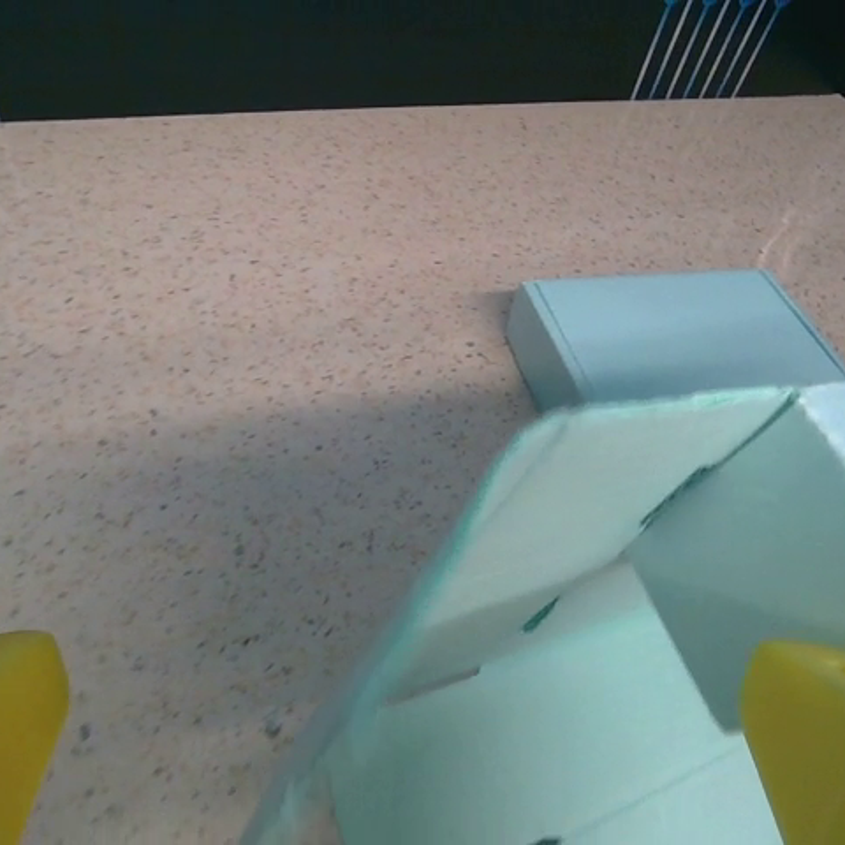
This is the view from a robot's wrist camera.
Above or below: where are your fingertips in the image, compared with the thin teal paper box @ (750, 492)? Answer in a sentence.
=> In the image, the fingertips are below the thin teal paper box @ (750, 492).
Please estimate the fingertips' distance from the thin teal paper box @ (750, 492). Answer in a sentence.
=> The thin teal paper box @ (750, 492) is located 5.8 cm from the end effector's fingertips.
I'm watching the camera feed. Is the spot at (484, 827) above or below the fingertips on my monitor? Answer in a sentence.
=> In the picture, the spot at (484, 827) is below the fingertips.
